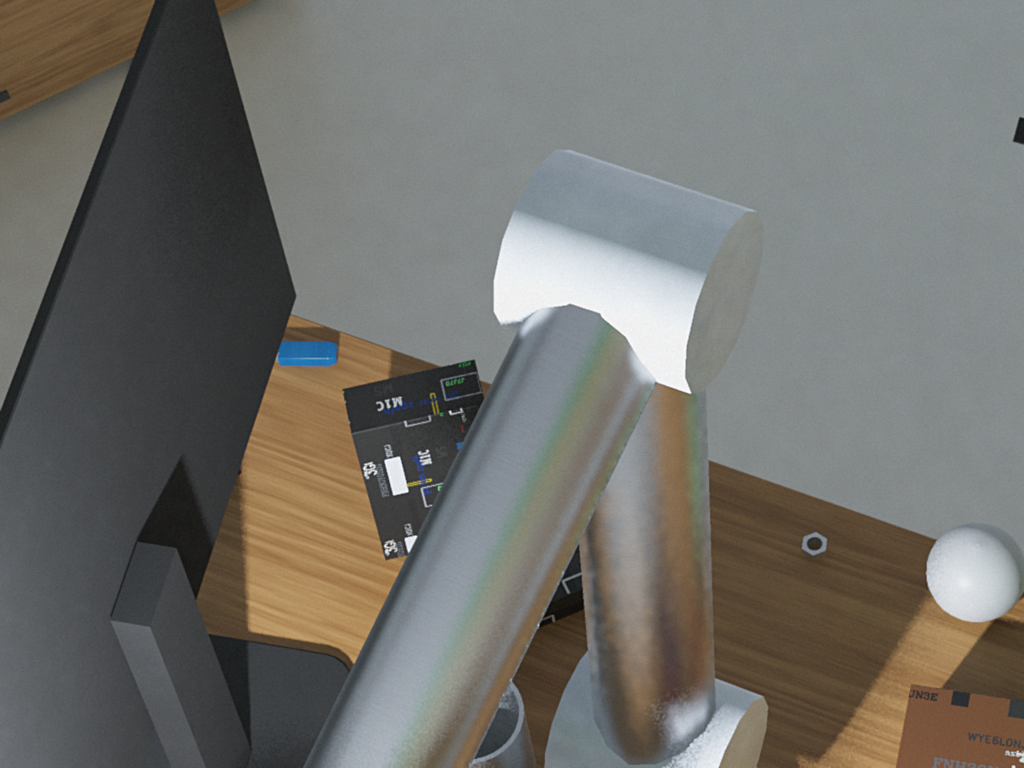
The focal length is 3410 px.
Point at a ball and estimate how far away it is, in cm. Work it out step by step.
Position in the image: (976, 571)
Opposite edges: (975, 522), (975, 621)
Apparent size = 621 - 522 = 99 px
Actual size ≈ 6.5 cm
Depth = focal length × actual size / apparent size = 3410 × 6.5 / 99 = 223.9 cm
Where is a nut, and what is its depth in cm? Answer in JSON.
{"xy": [812, 540], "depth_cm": 232.9}
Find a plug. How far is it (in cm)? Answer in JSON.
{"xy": [307, 353], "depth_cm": 245.0}
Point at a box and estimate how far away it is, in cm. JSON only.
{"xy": [410, 443], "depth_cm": 224.6}
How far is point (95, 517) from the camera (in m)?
1.983
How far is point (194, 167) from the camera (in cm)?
206.7
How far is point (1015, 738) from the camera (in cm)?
216.9
